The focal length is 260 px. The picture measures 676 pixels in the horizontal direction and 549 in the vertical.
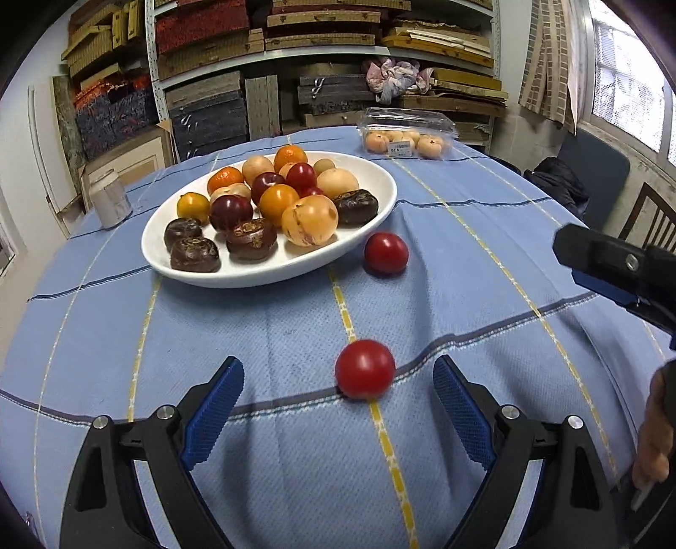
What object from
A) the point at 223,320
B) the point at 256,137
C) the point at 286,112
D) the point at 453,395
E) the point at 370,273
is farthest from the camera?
the point at 286,112

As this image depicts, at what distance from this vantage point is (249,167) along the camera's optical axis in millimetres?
266

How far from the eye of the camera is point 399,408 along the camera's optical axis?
0.127 meters

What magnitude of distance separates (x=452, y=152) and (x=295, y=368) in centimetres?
47.5

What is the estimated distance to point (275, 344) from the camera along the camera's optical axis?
0.513 ft

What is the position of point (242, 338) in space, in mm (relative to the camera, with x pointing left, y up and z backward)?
(64, -34, -159)

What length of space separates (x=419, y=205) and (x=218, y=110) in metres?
1.245

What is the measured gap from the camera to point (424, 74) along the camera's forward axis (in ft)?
3.177

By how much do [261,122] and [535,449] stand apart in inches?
56.38

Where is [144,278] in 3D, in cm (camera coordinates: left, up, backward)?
(19.4, 0.9, -20.6)

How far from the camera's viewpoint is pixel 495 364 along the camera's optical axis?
13.8 cm

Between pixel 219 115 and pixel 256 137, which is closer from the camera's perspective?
pixel 219 115

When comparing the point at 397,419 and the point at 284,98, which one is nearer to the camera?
the point at 397,419

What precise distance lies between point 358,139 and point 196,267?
0.439 meters

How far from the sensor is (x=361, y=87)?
1.025 meters

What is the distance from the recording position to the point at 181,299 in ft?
0.608

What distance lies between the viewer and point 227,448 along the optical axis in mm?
111
